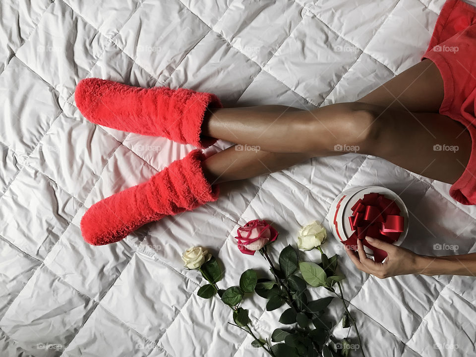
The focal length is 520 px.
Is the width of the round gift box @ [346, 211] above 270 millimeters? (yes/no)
No
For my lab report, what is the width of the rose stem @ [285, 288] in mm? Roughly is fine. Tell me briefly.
7 millimeters, roughly.
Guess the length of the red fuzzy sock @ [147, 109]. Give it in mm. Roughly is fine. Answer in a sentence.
It's about 313 millimeters long.
